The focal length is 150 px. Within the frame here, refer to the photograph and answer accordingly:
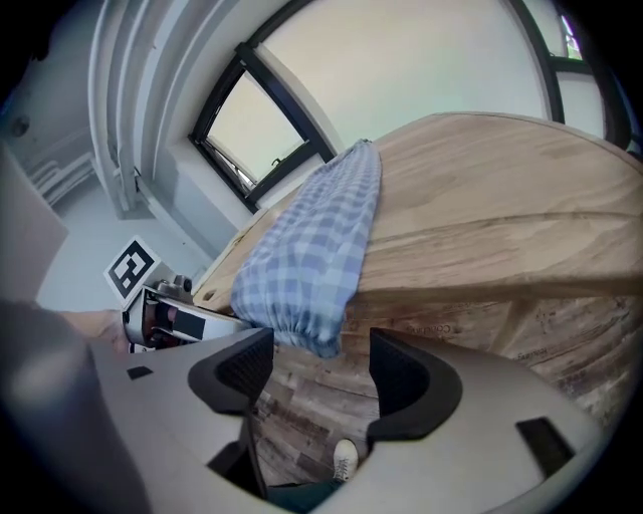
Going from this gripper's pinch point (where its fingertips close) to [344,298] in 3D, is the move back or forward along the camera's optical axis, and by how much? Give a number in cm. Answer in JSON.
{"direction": "back", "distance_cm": 1.8}

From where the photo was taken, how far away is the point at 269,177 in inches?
45.43

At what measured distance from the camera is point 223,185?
4.028 ft

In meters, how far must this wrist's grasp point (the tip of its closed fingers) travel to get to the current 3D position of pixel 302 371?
0.88

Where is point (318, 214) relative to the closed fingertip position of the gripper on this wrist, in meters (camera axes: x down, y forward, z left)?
(-0.088, 0.024, -0.008)

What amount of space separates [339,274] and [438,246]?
5.8cm

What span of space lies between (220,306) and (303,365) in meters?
0.79

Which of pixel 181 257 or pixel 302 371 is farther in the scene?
pixel 181 257

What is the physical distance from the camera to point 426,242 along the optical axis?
74mm

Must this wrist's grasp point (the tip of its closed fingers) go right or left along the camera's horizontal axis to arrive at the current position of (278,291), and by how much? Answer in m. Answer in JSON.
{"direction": "left", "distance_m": 0.023}

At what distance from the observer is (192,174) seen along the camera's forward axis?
3.278 ft

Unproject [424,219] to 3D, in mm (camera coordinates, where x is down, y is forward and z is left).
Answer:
(-23, 86, -69)

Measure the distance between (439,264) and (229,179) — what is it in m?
1.65

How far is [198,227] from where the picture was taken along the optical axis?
1511 millimetres

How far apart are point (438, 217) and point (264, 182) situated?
1381 mm

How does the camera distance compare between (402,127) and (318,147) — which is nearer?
(402,127)

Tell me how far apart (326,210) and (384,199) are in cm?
5.9

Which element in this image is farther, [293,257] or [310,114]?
[310,114]

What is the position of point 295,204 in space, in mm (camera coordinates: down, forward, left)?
(-89, 261, 39)

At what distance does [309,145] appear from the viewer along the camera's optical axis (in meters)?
0.88

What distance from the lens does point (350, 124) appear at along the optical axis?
30.75 inches

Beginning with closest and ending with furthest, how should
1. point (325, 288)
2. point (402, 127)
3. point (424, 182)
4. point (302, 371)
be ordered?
point (325, 288) → point (424, 182) → point (402, 127) → point (302, 371)

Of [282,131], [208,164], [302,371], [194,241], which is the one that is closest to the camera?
[302,371]

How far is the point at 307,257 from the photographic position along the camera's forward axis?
0.11 meters

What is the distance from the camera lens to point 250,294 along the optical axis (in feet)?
0.45

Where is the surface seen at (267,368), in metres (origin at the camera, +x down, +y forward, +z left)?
(0.070, 0.077, 0.031)

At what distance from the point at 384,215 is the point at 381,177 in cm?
10.3
